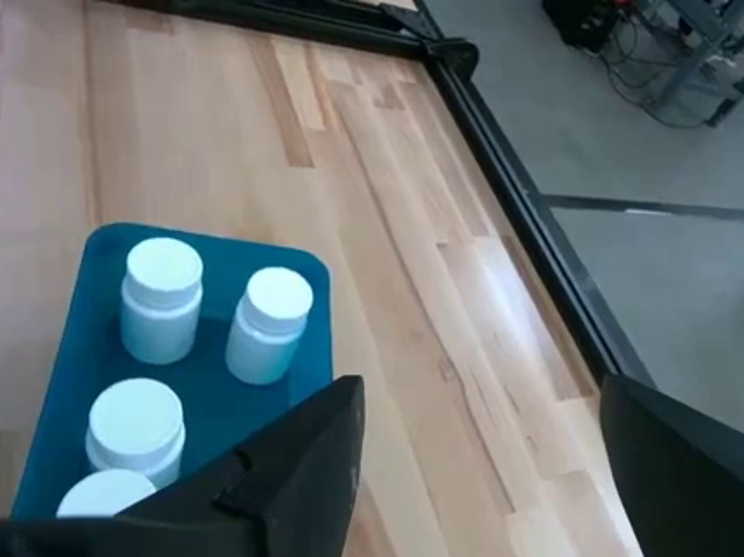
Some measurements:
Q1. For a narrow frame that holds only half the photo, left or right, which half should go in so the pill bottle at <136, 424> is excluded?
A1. right

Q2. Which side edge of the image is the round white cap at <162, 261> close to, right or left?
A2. left

